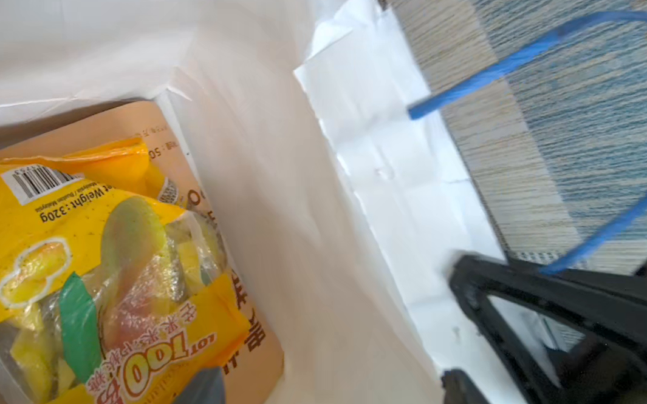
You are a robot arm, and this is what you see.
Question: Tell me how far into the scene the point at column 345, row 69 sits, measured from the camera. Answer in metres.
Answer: 0.160

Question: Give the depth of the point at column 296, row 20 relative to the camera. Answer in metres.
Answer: 0.168

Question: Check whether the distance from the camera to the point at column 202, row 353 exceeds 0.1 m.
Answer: yes

